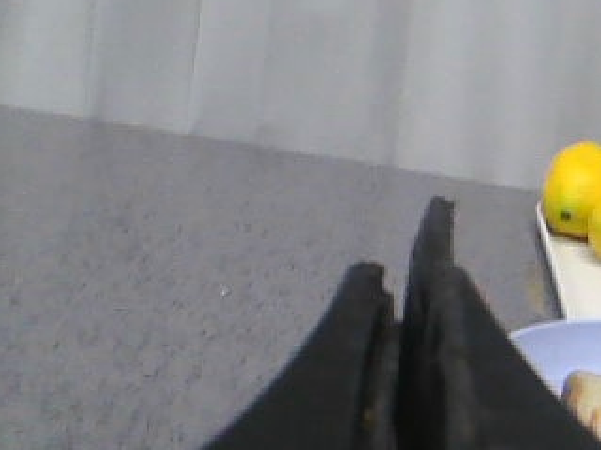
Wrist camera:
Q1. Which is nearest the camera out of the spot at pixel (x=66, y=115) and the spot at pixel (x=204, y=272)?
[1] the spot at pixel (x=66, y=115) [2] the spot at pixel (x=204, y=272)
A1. [2]

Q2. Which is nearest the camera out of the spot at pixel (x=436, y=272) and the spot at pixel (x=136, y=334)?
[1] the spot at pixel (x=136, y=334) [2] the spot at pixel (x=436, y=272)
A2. [2]

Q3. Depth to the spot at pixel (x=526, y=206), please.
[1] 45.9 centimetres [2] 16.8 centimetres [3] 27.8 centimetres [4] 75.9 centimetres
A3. [4]

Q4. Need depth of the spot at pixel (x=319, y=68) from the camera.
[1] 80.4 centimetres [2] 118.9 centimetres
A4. [1]

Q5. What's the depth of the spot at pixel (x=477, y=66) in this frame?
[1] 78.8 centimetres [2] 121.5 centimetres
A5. [1]

